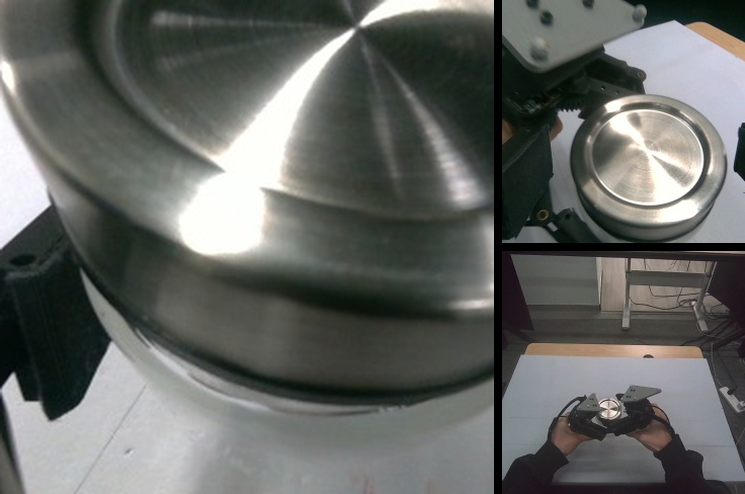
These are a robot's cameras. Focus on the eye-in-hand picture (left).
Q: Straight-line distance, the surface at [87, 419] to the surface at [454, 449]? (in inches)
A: 5.6in
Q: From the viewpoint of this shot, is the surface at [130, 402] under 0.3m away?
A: Yep
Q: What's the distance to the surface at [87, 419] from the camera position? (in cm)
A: 17.7cm
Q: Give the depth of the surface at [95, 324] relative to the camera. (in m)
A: 0.090m
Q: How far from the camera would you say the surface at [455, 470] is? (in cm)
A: 16.2cm
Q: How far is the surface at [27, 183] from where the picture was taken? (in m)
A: 0.241m
